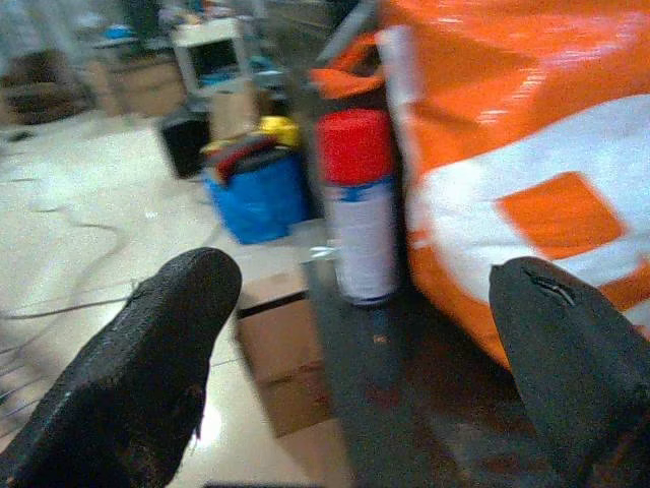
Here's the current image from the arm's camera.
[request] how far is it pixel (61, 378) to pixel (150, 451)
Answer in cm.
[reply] 1.8 centimetres
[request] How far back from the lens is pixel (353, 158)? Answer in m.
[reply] 0.374 metres
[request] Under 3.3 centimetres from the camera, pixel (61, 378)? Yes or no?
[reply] no
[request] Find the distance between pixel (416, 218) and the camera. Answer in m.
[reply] 0.364 metres
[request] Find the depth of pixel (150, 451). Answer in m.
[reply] 0.065 metres
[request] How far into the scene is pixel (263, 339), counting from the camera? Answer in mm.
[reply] 847 millimetres
